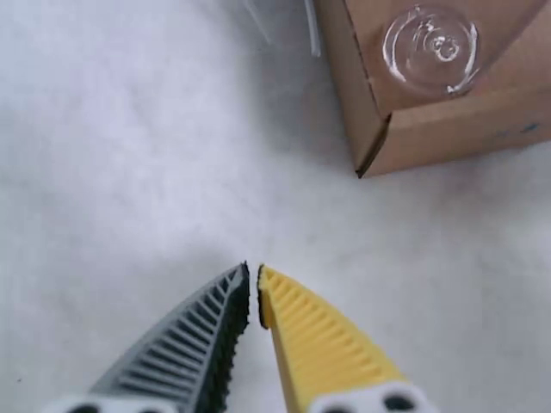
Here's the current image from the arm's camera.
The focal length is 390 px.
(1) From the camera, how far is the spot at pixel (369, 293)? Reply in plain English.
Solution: Roughly 0.144 m.
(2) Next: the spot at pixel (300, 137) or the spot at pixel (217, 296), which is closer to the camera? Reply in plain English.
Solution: Should be the spot at pixel (217, 296).
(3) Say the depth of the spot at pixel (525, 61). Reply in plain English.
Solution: Estimated at 0.155 m.
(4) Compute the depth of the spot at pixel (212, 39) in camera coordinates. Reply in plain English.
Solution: Around 0.165 m.
